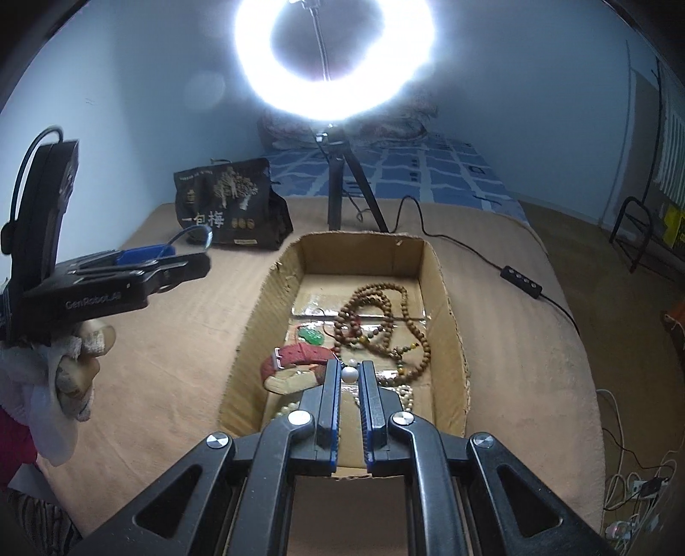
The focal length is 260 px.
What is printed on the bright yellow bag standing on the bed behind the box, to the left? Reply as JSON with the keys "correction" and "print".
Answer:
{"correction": "The bag is black or dark, not bright yellow.", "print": "a pale tree-like design and Chinese characters"}
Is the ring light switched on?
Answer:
Yes, it's on.
Find the depth of the green jade pendant @ (311, 336). Answer in inches.
Answer:
Roughly 11.2 in
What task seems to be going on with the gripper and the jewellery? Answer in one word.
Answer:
Picking
How far is the spot @ (442, 293) from where the picture was taken, in inches?
Answer:
Roughly 9.9 in
